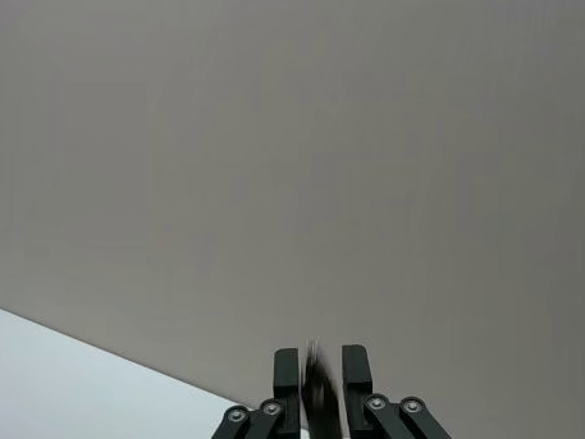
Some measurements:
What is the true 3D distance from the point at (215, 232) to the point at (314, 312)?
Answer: 10.8 centimeters
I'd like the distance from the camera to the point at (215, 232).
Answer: 42.8 centimeters
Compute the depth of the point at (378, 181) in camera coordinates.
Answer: 34.4 centimeters
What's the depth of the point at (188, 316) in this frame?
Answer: 46.6 centimeters
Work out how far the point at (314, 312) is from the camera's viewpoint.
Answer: 39.6 centimeters
